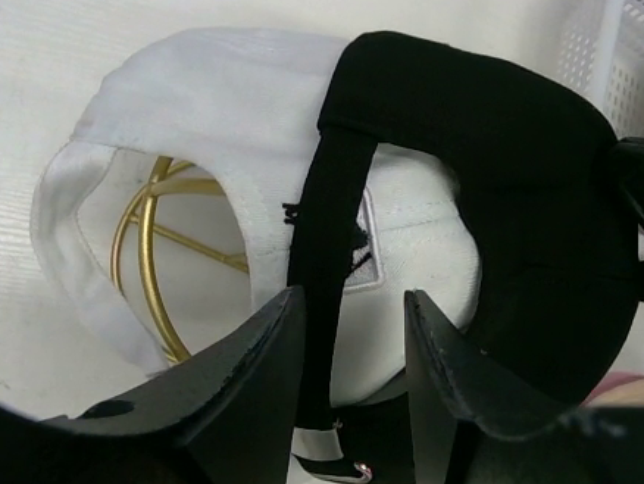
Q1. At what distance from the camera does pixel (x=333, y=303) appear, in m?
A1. About 0.162 m

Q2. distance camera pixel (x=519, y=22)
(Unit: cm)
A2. About 51.7 cm

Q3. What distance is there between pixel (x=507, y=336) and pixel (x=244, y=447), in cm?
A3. About 11.4 cm

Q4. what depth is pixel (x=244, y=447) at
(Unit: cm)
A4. About 8.2 cm

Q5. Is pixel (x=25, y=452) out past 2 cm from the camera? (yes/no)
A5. Yes

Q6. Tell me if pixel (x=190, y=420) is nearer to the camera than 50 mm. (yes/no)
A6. No

